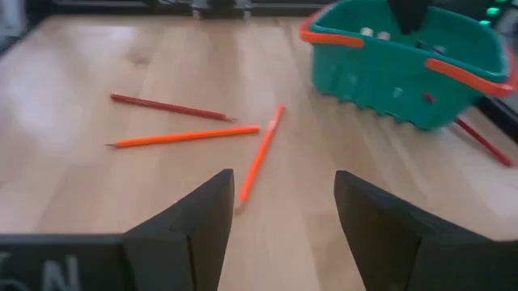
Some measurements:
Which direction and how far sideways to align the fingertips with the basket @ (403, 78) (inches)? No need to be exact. 6 in right.
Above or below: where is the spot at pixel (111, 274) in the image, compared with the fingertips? Below.
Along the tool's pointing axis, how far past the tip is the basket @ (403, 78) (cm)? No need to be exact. 20 cm.
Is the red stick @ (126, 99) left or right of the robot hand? Left.
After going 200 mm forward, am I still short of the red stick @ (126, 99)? Yep.
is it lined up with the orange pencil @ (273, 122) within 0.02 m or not Nope.
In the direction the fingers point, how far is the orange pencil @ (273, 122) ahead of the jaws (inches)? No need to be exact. 9 in.
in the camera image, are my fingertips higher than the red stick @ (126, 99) Nope.
